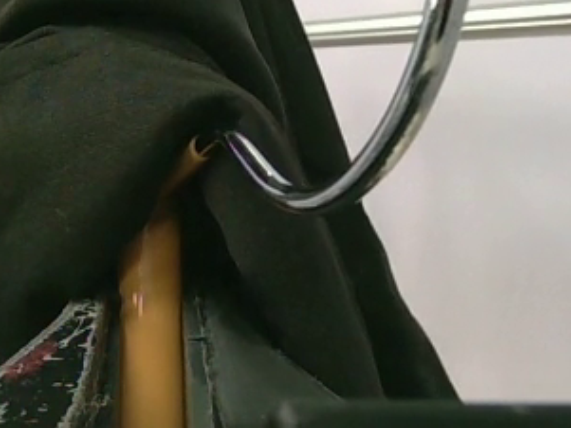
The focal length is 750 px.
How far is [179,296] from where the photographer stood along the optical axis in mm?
111

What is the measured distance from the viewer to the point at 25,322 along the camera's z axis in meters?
0.113

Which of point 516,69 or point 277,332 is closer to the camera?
point 277,332

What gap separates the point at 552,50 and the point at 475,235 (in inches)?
7.99

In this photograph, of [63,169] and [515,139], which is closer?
[63,169]

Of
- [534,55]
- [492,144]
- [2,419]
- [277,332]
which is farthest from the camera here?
[492,144]

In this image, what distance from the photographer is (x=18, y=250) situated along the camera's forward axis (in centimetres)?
11.4

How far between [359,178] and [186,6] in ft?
0.160

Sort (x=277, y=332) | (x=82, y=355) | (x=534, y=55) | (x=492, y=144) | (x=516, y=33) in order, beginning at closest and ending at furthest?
(x=82, y=355)
(x=277, y=332)
(x=516, y=33)
(x=534, y=55)
(x=492, y=144)

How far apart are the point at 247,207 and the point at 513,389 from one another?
0.761 metres

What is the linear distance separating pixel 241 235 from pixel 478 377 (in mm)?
772

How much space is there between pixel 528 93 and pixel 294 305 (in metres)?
0.625

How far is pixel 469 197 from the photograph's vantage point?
30.18 inches

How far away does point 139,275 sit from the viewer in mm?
109

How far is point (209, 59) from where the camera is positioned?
0.131 metres

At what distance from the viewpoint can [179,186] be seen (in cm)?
11.6

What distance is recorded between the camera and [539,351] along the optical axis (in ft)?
2.566

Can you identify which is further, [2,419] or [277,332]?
[277,332]

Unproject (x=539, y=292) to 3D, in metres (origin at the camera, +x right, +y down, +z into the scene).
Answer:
(0.242, 0.075, 0.759)

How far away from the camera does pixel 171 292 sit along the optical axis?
11.0cm

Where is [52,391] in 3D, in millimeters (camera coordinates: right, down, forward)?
(-26, 20, 82)

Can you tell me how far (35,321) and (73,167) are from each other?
0.025 meters

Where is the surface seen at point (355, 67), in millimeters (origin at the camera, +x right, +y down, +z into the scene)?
(72, -154, 788)
